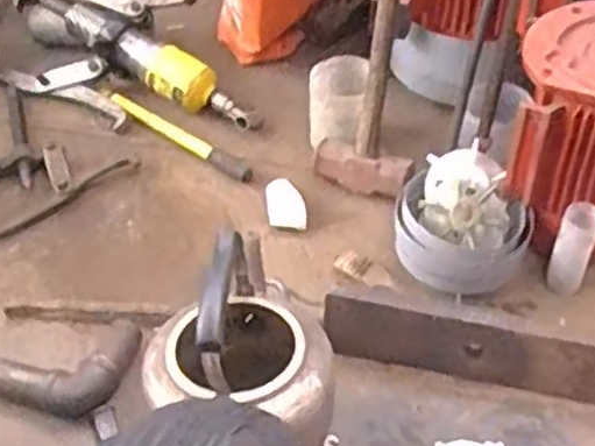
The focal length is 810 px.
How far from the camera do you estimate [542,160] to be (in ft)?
3.561

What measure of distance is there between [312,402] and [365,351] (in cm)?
19.6

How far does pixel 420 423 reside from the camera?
3.290 feet

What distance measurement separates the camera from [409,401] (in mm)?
1019

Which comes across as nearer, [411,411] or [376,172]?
[411,411]

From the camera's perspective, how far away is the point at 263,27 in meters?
1.482

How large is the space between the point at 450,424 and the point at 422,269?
0.726ft

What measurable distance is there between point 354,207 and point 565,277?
32.8 cm

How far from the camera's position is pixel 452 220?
113.2 centimetres

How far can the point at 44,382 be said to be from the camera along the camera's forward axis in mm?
1009

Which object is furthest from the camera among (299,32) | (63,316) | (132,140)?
(299,32)

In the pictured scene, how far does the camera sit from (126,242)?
125.8 cm

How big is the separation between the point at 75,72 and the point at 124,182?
265 millimetres

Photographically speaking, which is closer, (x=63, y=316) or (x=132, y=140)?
(x=63, y=316)

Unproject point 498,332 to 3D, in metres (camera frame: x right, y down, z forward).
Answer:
(0.251, 0.136, 1.003)

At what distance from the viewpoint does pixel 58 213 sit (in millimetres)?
1276

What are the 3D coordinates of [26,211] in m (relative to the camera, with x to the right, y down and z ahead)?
(-0.424, -0.018, 1.270)

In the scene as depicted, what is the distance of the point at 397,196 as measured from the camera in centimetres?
120.3

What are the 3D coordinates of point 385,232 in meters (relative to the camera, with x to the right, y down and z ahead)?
(0.130, 0.014, 1.192)

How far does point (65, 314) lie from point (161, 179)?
0.304 meters

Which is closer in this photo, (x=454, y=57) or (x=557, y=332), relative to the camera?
(x=557, y=332)

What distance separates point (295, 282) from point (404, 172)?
23.6cm

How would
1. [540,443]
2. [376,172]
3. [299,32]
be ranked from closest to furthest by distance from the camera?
[540,443] < [376,172] < [299,32]
